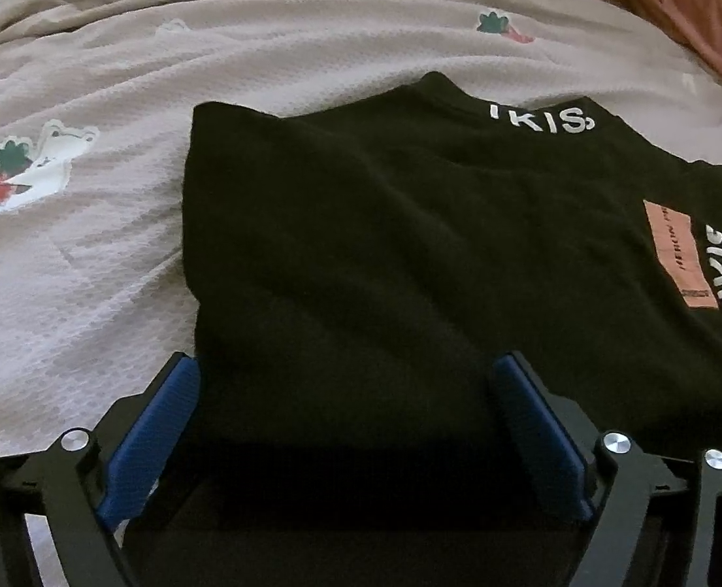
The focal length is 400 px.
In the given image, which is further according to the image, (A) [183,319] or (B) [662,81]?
(B) [662,81]

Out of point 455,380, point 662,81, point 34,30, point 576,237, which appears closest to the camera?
point 455,380

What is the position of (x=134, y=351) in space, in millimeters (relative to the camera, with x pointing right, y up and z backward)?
(-85, -24, -135)

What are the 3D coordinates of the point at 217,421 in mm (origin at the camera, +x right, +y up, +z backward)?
(-41, -38, -107)

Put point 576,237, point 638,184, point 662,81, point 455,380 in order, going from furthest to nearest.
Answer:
point 662,81
point 638,184
point 576,237
point 455,380

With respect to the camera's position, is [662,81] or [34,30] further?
[662,81]

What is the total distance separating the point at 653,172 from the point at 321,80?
237mm

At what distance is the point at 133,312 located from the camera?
0.469 ft

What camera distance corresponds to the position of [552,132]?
0.719 ft

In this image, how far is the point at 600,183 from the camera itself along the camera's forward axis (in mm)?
198

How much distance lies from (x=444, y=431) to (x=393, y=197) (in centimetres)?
9.8

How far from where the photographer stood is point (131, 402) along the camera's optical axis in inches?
3.24

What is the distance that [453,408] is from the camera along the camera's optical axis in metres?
0.110

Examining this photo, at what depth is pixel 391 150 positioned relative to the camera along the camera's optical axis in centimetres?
19.2

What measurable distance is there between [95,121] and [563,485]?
0.945 feet

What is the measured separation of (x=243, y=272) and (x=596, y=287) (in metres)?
0.140

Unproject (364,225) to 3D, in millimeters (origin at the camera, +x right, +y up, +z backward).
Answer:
(1, 26, -151)

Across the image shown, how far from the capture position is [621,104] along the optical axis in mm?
265

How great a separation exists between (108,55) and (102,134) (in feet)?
0.373

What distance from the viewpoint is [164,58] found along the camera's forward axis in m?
0.234

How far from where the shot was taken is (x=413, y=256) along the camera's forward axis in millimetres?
146

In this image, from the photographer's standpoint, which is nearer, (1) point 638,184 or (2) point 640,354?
(2) point 640,354

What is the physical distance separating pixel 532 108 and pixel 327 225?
185 millimetres
